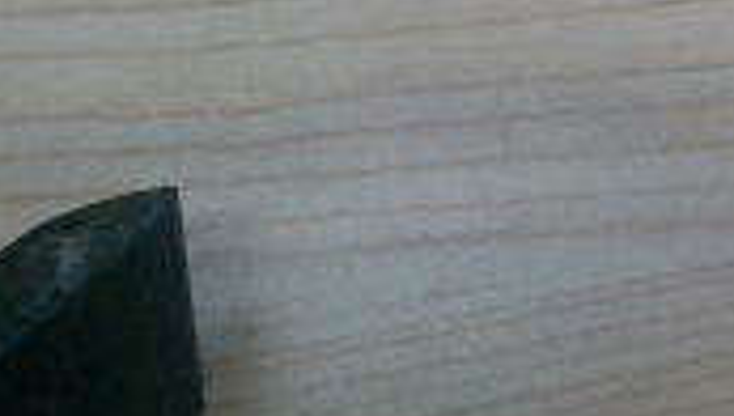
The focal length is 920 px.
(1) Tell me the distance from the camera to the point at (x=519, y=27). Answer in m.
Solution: 0.113
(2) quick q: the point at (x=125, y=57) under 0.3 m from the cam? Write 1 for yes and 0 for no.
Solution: 1
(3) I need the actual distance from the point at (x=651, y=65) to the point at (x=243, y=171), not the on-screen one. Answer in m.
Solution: 0.050
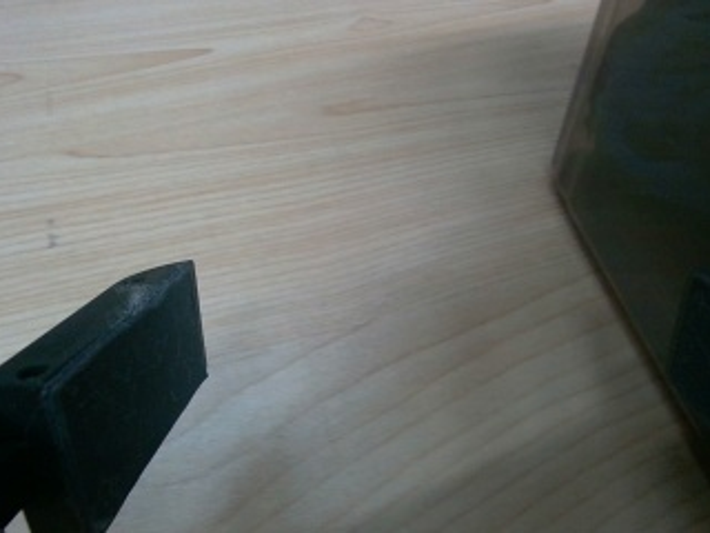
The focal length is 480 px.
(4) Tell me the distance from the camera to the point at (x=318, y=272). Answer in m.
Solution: 0.145
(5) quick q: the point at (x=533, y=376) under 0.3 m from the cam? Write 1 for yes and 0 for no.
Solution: 1
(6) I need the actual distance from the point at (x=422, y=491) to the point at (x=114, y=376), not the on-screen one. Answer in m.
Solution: 0.074
